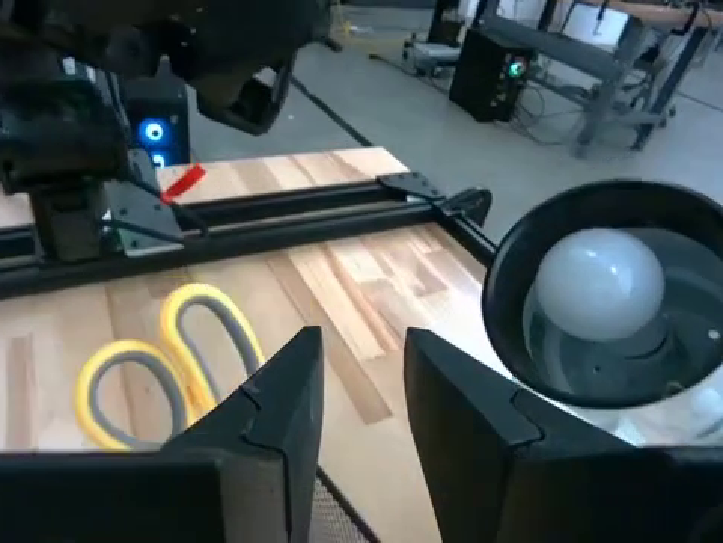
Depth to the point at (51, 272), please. 37.2 cm.
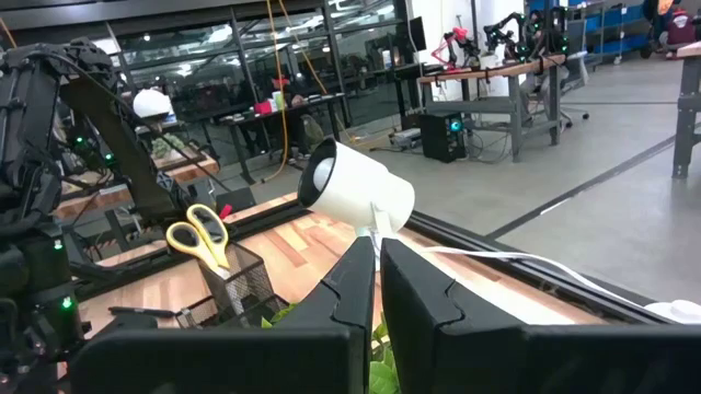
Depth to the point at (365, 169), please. 49.7 cm.
